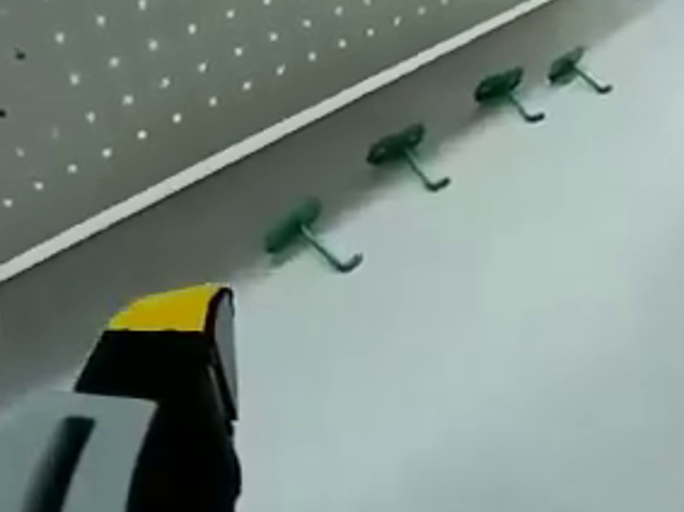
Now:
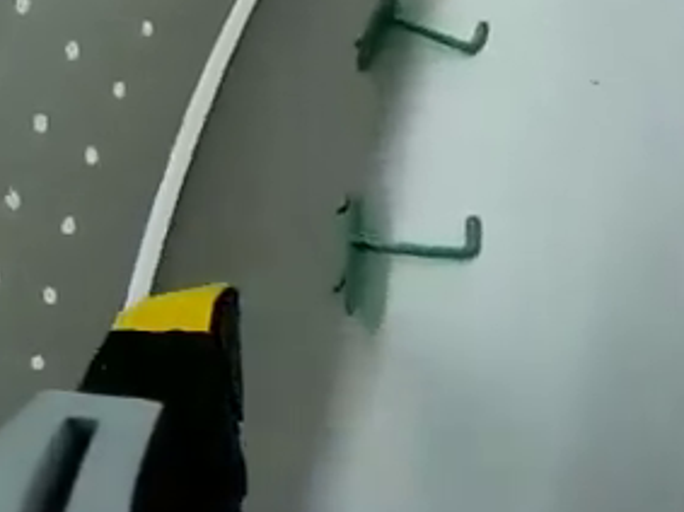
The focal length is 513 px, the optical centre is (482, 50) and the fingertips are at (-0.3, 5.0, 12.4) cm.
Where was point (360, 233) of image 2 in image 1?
[306, 225]
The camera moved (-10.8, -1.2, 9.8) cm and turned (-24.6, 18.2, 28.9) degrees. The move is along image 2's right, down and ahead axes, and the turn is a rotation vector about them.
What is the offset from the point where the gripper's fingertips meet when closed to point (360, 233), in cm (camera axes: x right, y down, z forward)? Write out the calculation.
Same point in image 1: (306, 225)
Lens distortion: noticeable, but triangulation still works here
With the camera's turn undone = (306, 225) rotated by (24.6, -18.2, -28.9) degrees = (191, 122)
Parallax in x = 191 - 360 = -169 px
Pixels from centre = 191 - 482 = -291 px
Depth = (focal length · move right - pixels from centre · move ahead) / parallax = (513 · (-10.8) - (-291) · 9.8) / (-169) = (-5540.4 - (-2851.8)) / (-169) = -2688.6 / (-169) = 15.9 cm
Right of the camera ≈ -4.0 cm
Down from the camera ≈ 6.1 cm
From the fingertips = (right, down, depth) - fingertips = (-4.0, 6.1, 15.9) - (-0.3, 5.0, 12.4) = (-3.7, 1.1, 3.5) cm
Between the fingers? no
